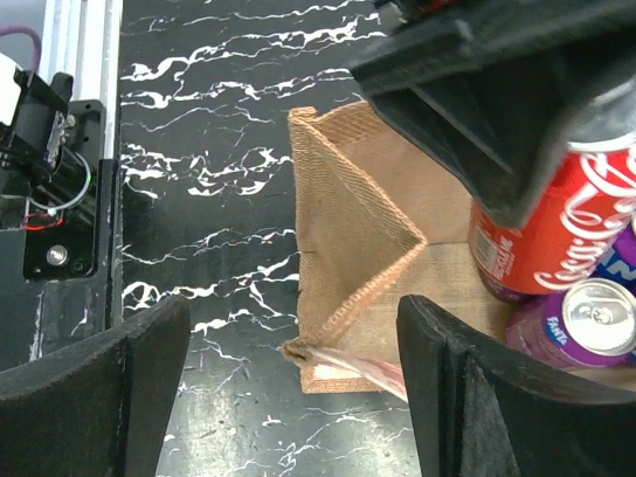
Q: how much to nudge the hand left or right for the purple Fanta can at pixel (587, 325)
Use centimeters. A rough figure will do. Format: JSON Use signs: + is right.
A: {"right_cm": 19}
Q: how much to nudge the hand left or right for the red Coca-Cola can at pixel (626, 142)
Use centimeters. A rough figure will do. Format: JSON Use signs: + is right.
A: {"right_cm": 10}
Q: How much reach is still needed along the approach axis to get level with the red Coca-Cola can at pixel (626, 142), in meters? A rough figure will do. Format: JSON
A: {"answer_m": 0.03}
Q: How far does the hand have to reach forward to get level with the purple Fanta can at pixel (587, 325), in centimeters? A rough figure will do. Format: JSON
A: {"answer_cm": 8}
